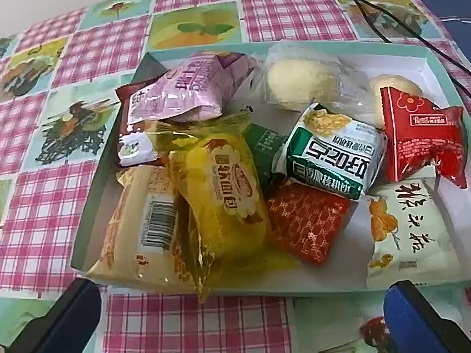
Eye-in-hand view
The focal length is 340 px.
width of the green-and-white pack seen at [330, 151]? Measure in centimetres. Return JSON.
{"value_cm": 6.2}
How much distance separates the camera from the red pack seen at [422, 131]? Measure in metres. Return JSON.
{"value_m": 0.212}
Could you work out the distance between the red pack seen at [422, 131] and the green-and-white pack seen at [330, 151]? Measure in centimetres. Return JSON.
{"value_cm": 7.0}
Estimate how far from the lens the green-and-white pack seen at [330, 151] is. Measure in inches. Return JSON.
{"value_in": 8.4}
